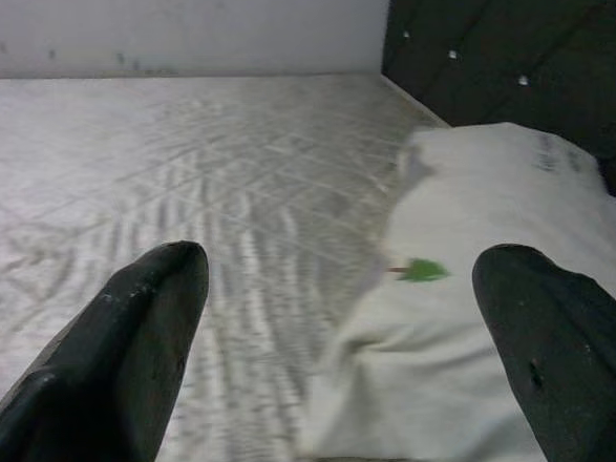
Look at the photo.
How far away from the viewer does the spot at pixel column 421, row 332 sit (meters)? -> 0.376 meters
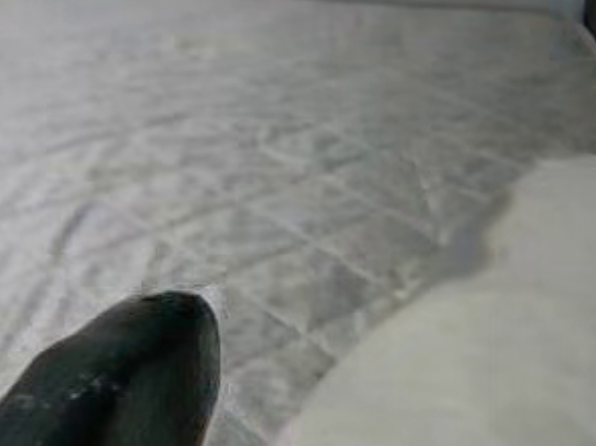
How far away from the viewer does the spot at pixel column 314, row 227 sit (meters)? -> 0.757 meters
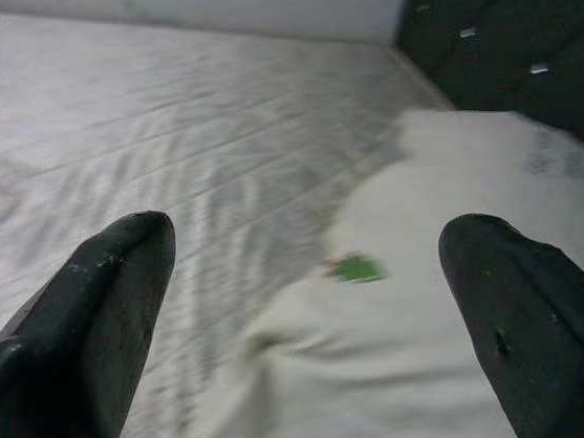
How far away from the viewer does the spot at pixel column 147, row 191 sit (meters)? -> 0.631 meters
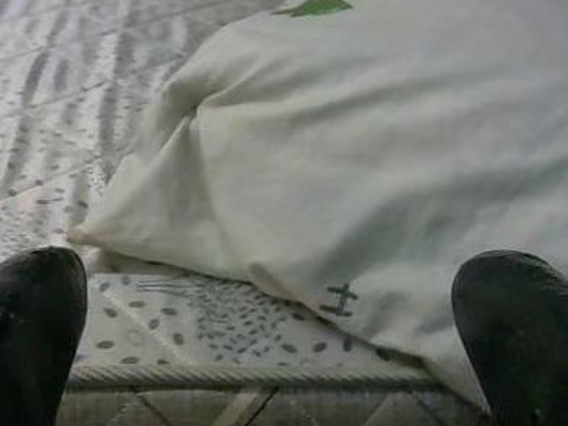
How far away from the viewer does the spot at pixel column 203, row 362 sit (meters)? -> 0.308 meters
